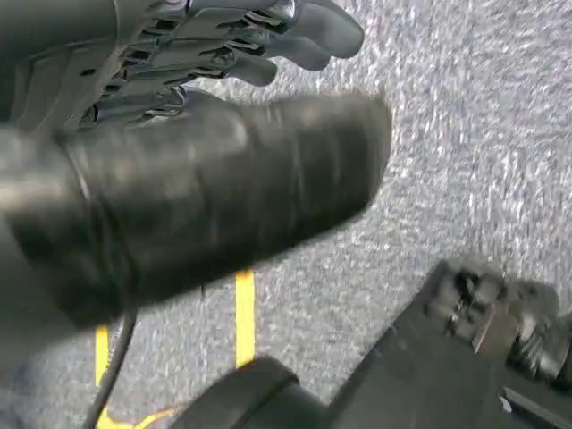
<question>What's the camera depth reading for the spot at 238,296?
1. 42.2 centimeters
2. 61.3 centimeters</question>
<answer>1</answer>
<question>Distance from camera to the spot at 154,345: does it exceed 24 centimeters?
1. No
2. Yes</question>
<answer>2</answer>
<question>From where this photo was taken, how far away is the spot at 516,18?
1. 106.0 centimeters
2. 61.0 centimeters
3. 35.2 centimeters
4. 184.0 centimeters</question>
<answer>3</answer>
